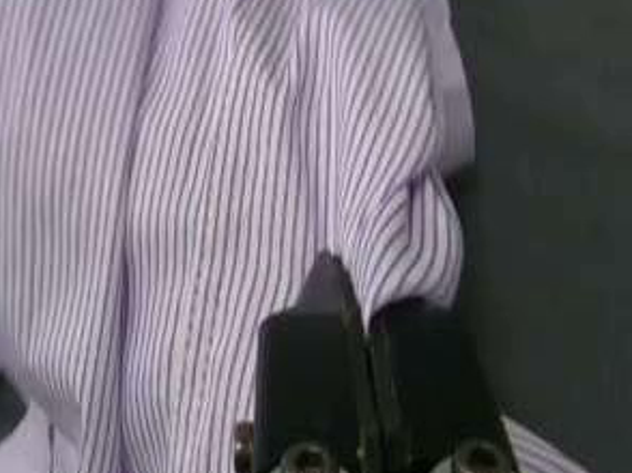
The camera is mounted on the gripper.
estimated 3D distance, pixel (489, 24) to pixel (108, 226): 21.2 cm
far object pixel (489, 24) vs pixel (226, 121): pixel (489, 24)
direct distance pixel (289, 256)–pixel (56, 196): 6.5 cm
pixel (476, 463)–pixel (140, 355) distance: 10.2 cm
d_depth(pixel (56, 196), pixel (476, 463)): 8.5 cm
